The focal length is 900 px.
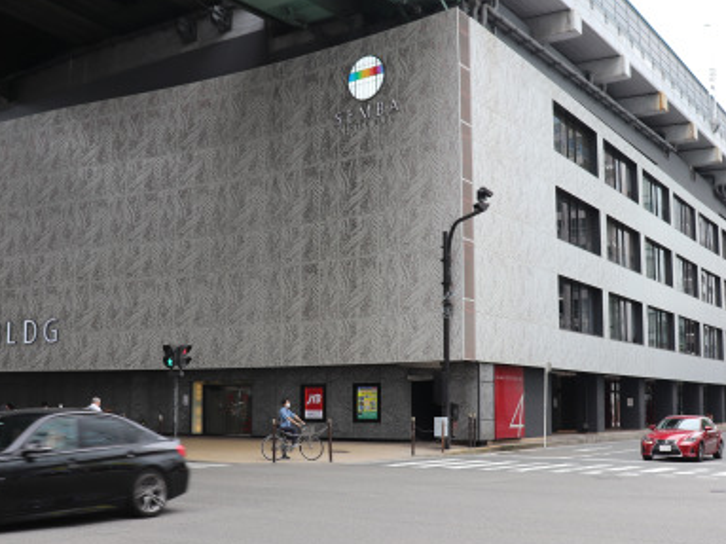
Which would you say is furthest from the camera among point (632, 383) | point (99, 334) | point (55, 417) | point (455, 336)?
point (632, 383)

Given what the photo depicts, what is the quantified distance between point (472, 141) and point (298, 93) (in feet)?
26.3

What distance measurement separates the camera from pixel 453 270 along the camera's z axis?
111 ft

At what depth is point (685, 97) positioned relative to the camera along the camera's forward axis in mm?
57038

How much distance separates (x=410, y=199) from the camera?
114ft

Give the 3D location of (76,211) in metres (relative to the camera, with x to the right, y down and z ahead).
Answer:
(-14.65, -3.11, 45.35)

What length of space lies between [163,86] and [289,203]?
11.1m

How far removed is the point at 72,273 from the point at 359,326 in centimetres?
1777

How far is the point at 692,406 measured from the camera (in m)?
62.7

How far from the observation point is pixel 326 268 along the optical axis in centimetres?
3658

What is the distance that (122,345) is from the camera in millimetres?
42712

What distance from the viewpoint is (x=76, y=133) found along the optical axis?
151ft

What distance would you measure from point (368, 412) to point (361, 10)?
1663cm

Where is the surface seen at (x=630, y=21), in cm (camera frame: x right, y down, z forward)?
(1400, -1312, 4850)

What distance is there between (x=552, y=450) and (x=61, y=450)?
2514cm

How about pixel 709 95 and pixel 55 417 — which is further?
pixel 709 95

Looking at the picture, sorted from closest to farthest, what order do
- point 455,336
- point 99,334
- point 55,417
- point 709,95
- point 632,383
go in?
1. point 55,417
2. point 455,336
3. point 99,334
4. point 632,383
5. point 709,95

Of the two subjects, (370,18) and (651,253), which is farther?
(651,253)

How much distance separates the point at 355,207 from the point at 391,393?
7575 millimetres

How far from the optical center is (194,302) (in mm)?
40663

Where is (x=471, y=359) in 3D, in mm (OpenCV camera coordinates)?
(4022, 3263, 33582)

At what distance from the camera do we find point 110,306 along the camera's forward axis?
43.5 m

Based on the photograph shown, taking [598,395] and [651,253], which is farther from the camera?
[651,253]
